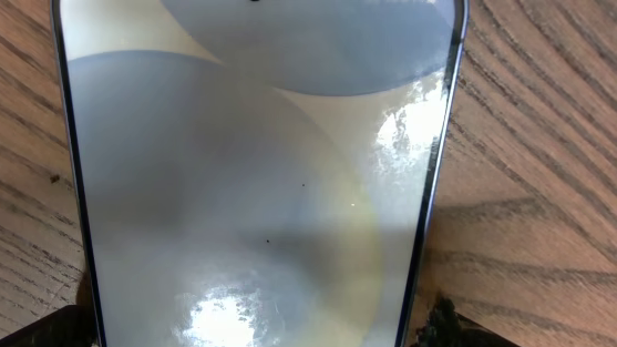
How far forward until the jaws are level with the phone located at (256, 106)? 0.2 inches.
Give the up/down error between the gripper's forward axis and the phone, measured in the wrist camera view. Up 2.2 inches.
